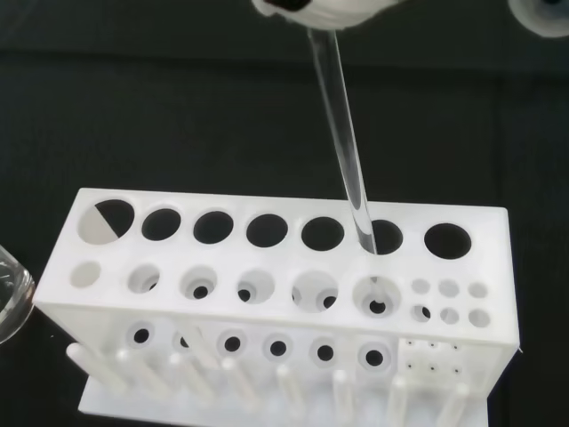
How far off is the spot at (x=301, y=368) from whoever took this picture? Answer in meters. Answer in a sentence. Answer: The estimated depth of the spot at (x=301, y=368) from the camera is 0.321 m.
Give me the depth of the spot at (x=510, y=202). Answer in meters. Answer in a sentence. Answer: The estimated depth of the spot at (x=510, y=202) from the camera is 0.375 m.
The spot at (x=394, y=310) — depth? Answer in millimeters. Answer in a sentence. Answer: The range from the camera to the spot at (x=394, y=310) is 252 mm.
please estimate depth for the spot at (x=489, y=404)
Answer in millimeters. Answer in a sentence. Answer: In camera coordinates, the spot at (x=489, y=404) has a depth of 303 mm.
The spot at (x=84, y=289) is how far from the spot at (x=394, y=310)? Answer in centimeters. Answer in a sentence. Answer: Taking depth into account, the spot at (x=394, y=310) and the spot at (x=84, y=289) are 15.1 cm apart.
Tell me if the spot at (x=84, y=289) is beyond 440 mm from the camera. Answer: No
